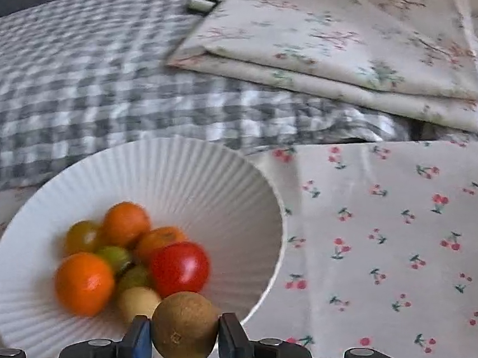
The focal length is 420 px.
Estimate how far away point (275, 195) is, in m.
0.275
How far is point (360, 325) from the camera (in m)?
0.239
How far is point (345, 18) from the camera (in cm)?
40.8
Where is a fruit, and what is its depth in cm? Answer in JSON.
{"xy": [84, 277], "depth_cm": 25.5}
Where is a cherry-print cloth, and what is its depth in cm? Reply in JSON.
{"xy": [432, 255], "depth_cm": 25.0}
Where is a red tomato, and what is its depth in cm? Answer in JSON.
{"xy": [181, 267], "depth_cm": 25.1}
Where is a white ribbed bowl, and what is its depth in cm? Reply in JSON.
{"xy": [200, 187], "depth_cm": 32.1}
